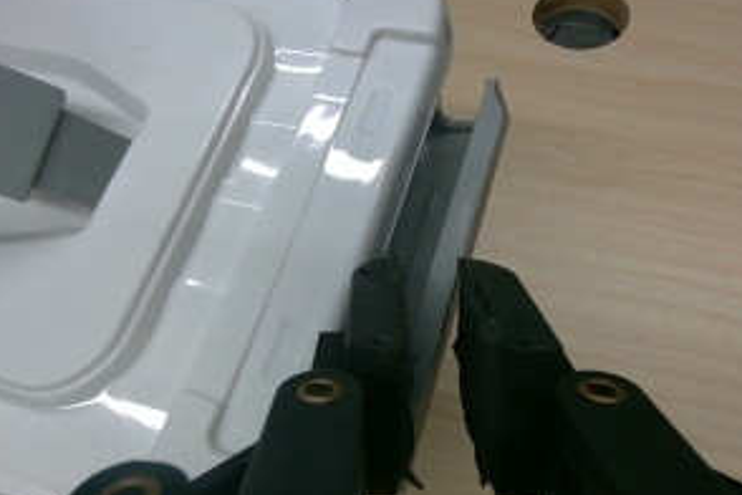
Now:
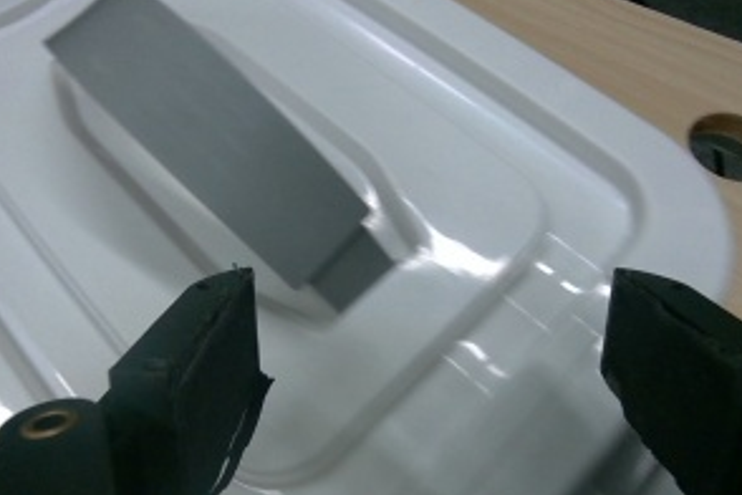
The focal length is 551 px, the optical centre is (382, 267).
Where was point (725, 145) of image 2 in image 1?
[578, 19]
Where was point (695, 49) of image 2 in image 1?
out of view
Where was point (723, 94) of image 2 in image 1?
out of view
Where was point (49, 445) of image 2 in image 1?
on the gripper
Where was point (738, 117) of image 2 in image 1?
out of view
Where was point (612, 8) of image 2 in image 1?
out of view
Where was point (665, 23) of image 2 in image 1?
out of view
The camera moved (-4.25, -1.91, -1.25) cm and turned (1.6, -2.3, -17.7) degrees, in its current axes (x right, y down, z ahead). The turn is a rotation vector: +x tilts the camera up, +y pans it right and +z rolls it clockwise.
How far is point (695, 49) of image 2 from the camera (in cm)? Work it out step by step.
In image 1: out of view, so can't triangulate
Estimated depth ≈ 34.1 cm
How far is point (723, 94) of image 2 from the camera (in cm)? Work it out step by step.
In image 1: out of view, so can't triangulate
Estimated depth ≈ 32.3 cm
